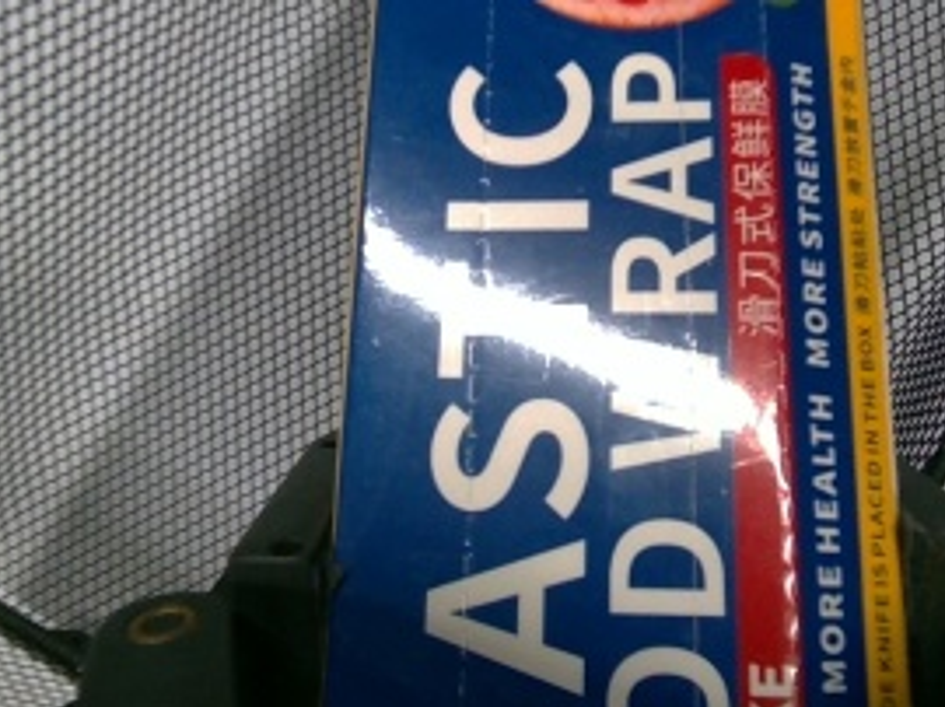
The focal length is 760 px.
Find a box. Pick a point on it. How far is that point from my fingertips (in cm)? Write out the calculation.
Where the fingertips would meet: at (583, 464), depth ≈ 11.2 cm
Box: at (621, 631), depth ≈ 6.7 cm
Ahead = object depth - fingertip depth = 6.7 - 11.2 = -4.5 cm
Right of the fingertips ≈ 0.0 cm
Down from the fingertips ≈ 1.2 cm
Straight-line distance = √(ahead² + right² + down²) = √((-4.5)² + 0.0² + 1.2²) = 4.7 cm
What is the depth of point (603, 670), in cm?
6.7
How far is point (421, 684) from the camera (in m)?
0.069
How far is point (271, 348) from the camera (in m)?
0.199
